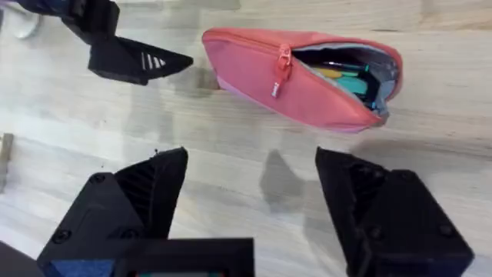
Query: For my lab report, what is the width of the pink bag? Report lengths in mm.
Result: 98 millimeters.
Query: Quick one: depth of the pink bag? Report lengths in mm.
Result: 312 millimeters.
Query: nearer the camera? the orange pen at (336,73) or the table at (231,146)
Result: The orange pen.
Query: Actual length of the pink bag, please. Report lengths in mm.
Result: 223 millimeters.
